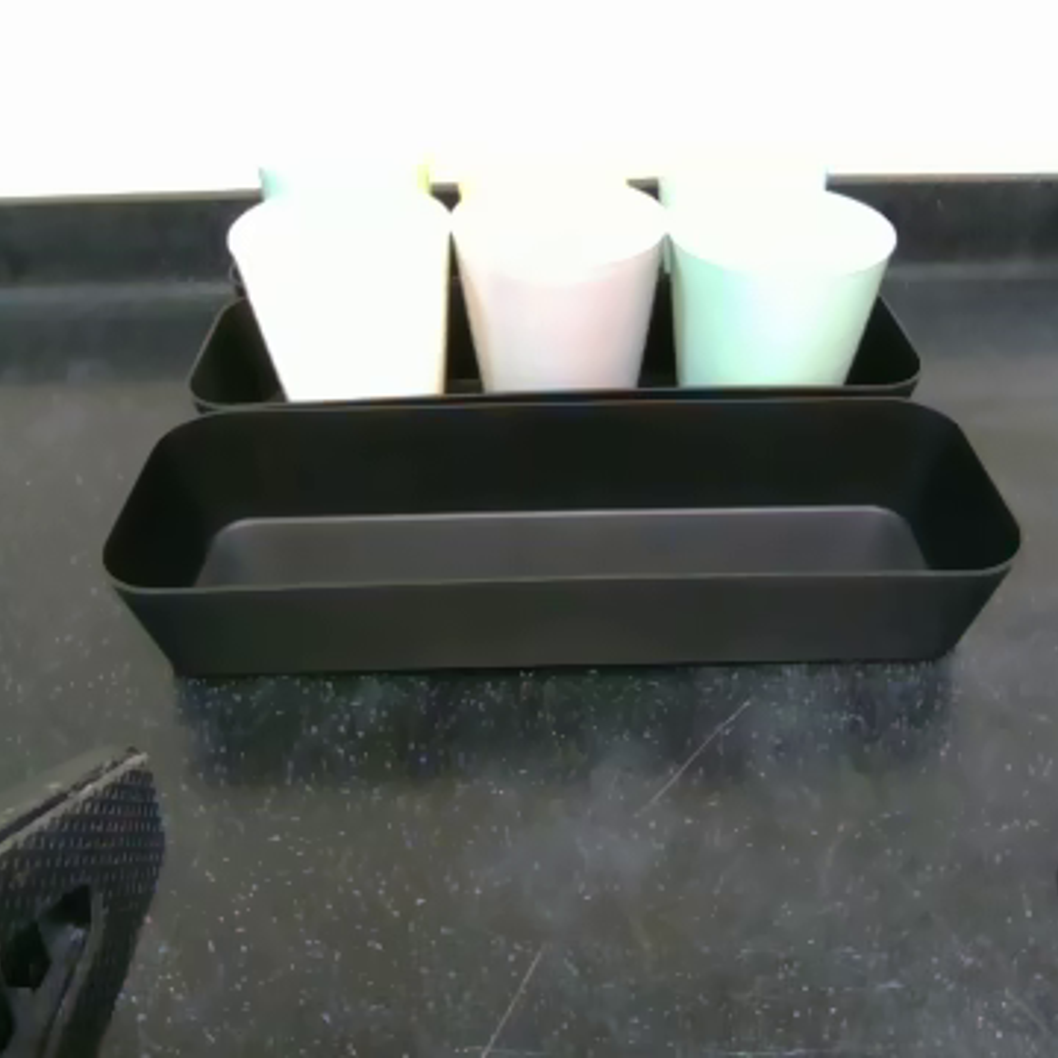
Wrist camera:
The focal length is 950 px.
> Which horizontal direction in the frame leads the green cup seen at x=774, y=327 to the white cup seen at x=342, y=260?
left
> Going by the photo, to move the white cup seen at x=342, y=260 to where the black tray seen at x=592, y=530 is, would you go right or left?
right
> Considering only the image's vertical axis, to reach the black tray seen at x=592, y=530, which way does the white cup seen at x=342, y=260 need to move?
down
